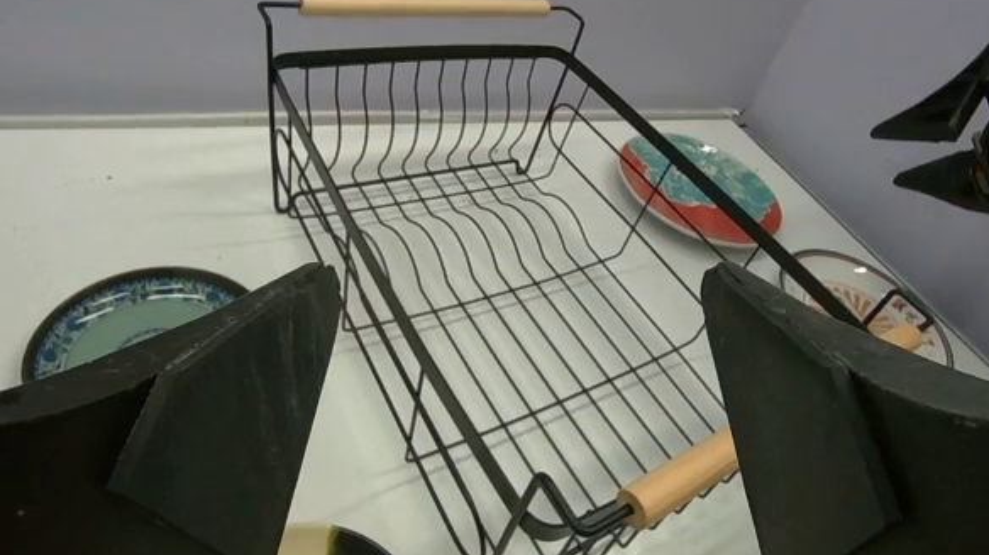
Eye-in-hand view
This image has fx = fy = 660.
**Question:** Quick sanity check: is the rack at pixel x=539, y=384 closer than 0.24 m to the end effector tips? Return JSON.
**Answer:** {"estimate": false}

